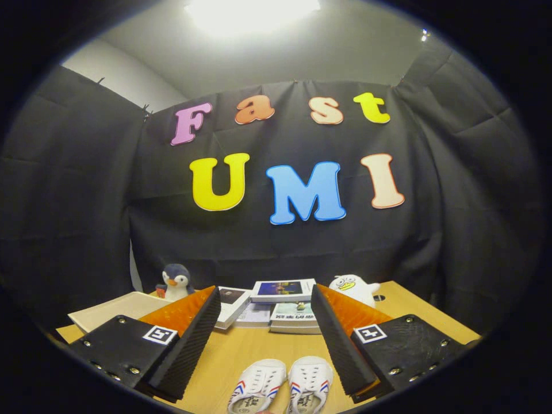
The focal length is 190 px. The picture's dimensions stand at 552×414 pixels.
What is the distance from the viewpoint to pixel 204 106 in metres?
1.029

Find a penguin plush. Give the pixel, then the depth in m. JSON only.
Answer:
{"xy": [175, 282], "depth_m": 0.539}

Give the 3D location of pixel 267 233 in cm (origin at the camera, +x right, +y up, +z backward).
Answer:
(-3.9, -14.4, -88.2)

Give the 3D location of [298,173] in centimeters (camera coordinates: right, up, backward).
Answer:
(10.6, 18.0, -88.0)

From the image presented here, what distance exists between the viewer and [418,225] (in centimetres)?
68.3

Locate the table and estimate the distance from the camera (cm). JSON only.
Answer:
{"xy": [238, 351], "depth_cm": 34.3}

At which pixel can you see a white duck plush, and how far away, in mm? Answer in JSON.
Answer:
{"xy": [353, 287], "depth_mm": 458}

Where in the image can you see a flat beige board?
(118, 310)

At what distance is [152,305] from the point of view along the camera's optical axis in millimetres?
350

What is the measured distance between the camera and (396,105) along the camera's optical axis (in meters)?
0.776

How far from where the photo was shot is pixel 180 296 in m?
0.546

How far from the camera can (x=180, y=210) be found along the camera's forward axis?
3.086ft

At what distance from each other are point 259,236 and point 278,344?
1.908 feet

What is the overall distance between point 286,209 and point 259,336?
24.39 inches

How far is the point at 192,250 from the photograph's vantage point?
91.4cm

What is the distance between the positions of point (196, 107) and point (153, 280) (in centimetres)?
135.6

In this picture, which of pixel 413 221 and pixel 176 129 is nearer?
pixel 413 221

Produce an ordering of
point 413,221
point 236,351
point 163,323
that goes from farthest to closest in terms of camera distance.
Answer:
point 413,221 > point 236,351 > point 163,323

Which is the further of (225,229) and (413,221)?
(225,229)

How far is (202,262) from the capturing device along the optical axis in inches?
35.55

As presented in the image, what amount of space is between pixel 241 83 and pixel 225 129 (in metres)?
1.821
